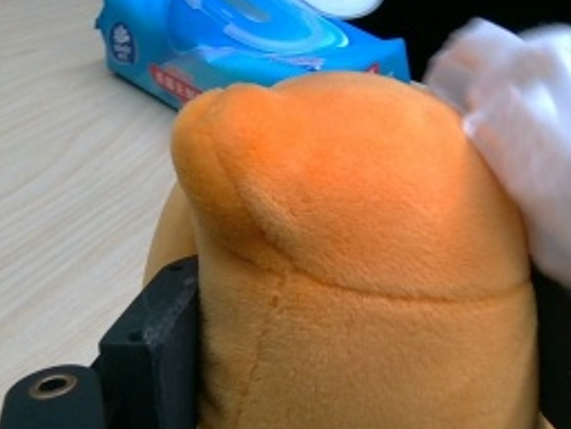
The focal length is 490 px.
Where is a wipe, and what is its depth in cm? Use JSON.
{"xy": [523, 81], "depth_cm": 7.3}
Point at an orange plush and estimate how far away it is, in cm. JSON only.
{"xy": [342, 211], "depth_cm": 7.1}
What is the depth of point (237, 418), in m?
0.07
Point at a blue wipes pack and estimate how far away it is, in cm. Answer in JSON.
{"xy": [197, 39], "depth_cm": 29.0}
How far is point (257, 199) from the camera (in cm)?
7.0
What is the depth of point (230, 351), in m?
0.08
